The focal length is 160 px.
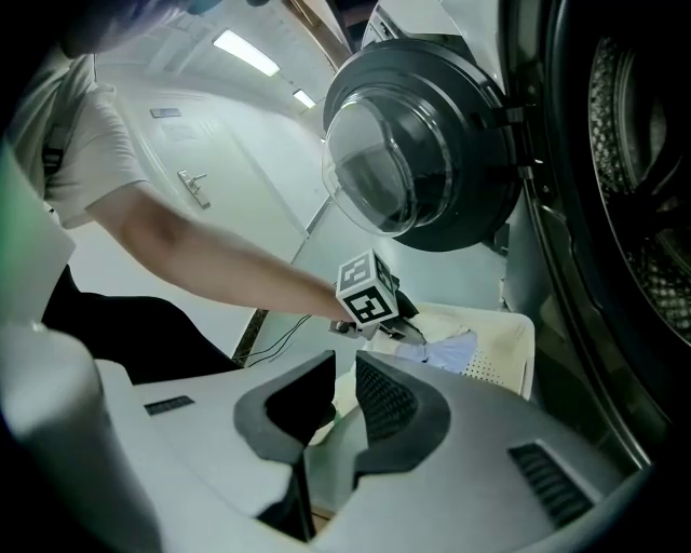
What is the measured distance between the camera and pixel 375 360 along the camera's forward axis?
0.092 metres

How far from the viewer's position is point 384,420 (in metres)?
0.074

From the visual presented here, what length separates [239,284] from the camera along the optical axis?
0.665 ft

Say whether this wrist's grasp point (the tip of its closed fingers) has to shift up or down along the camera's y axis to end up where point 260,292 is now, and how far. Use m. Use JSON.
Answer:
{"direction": "up", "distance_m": 0.030}

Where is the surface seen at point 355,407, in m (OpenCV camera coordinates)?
(0.029, 0.389, 0.406)

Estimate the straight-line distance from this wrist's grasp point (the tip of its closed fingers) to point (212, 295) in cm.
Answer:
20.7

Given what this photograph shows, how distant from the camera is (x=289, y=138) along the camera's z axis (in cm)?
227.2

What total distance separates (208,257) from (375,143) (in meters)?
0.282

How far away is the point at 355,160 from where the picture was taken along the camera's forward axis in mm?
256

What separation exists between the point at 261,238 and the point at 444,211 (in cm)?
140.0

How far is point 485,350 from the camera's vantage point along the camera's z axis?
293 mm

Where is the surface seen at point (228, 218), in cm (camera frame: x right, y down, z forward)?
(-88.1, -43.3, 102.9)

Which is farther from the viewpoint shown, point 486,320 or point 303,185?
point 303,185

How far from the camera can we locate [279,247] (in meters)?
1.471

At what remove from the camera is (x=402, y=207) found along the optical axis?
261 mm

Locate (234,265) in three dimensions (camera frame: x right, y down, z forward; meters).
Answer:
(-0.150, -0.015, 0.195)

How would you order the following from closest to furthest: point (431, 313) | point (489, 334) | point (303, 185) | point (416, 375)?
point (416, 375), point (489, 334), point (431, 313), point (303, 185)

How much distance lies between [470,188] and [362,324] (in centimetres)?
26.7

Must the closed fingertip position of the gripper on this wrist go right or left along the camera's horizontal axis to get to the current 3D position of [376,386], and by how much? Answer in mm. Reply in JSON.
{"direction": "right", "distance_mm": 24}

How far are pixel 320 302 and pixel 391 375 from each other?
18.9cm

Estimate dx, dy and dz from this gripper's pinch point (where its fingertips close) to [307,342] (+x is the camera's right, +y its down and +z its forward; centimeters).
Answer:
(-17.7, 26.2, 62.4)

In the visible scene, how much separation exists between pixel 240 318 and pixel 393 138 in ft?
3.793

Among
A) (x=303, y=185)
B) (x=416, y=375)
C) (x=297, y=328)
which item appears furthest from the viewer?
(x=303, y=185)

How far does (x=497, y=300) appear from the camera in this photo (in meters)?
0.401

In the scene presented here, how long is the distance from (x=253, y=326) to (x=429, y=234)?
1.111 m

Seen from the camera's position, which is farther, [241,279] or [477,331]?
[477,331]
